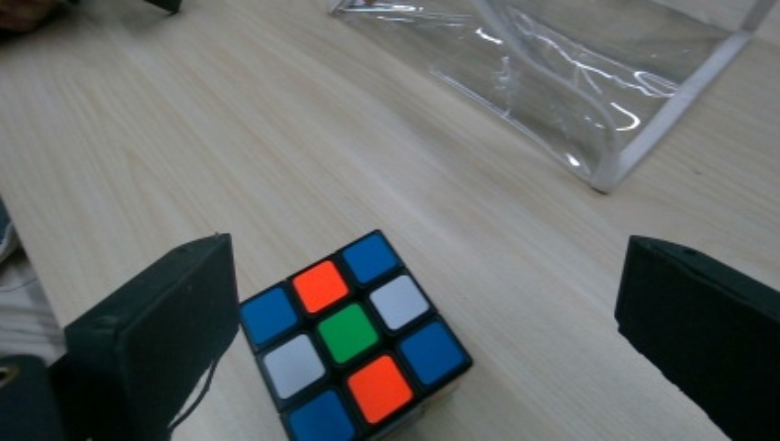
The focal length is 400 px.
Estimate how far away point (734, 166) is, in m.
0.223
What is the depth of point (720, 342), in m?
0.065
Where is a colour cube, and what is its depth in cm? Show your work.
Position in the image: (361, 355)
Edges: (271, 391), (431, 305)
Span in the image = sqrt((431 - 271)**2 + (391 - 305)**2) = 182 px
Physical span ~ 5.4 cm
Depth = focal length * physical span / span in the image = 400 * 5.4 / 182 = 11.9 cm
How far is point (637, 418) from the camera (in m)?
0.157
